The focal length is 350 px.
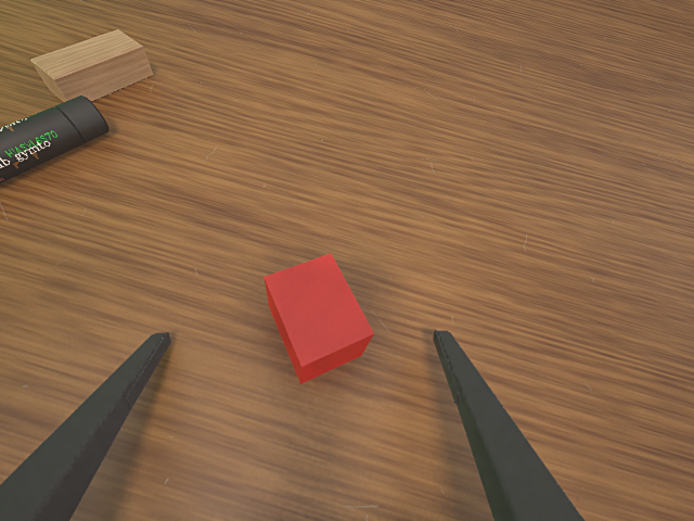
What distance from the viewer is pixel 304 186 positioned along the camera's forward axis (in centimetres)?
17.6

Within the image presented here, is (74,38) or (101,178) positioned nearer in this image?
(101,178)

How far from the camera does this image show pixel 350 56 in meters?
0.24

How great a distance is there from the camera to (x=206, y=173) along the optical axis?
0.17m

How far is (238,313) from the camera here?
5.43 inches

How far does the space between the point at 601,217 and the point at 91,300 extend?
0.816 ft

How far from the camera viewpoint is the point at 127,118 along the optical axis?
18.5 centimetres

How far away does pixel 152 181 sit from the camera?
166 millimetres

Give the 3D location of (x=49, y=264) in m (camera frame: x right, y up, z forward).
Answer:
(-0.119, -0.002, 0.139)

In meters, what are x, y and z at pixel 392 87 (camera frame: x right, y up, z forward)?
(0.030, 0.115, 0.231)

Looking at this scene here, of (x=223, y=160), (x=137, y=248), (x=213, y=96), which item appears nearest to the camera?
(x=137, y=248)

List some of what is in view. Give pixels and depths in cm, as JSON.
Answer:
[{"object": "block", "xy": [317, 317], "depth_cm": 11.4}]

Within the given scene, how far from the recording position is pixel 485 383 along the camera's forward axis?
4.04 inches

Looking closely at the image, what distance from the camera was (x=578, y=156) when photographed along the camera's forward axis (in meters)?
0.22

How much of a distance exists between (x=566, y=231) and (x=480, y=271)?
6.0cm

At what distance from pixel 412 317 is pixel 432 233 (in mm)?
47

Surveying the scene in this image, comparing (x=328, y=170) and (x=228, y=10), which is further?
(x=228, y=10)

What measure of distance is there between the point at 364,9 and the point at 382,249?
0.23m
